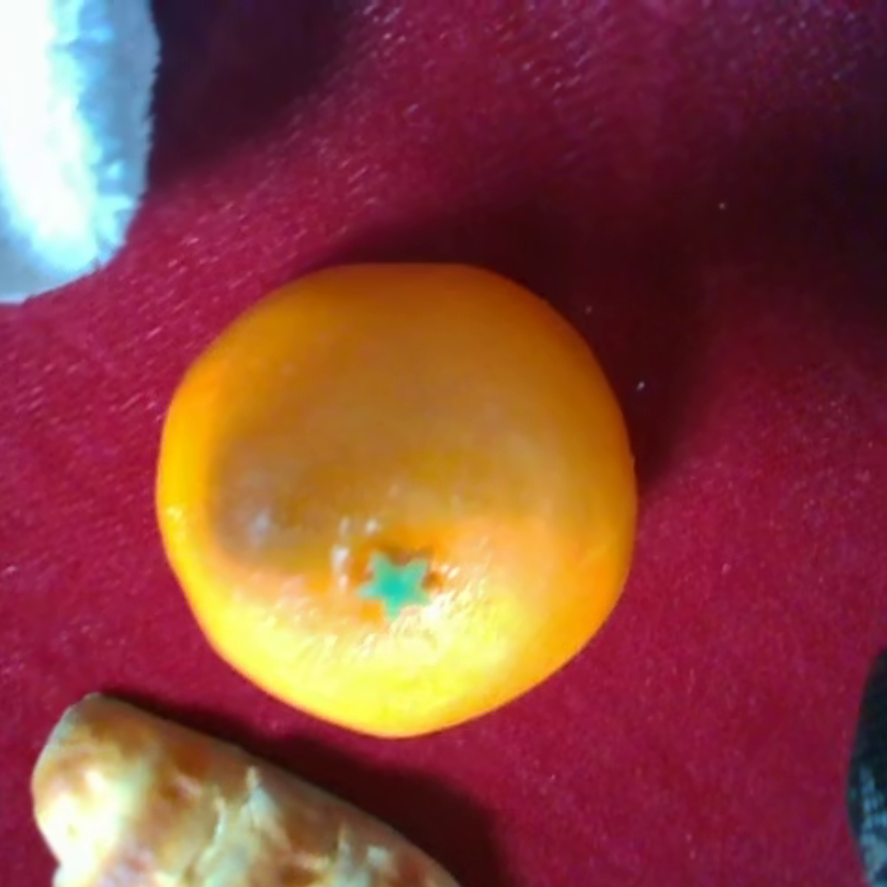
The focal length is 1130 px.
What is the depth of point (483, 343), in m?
0.16
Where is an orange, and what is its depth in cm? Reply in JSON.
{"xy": [395, 494], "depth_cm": 15.6}
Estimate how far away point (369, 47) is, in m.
0.18
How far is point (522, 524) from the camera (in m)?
0.16
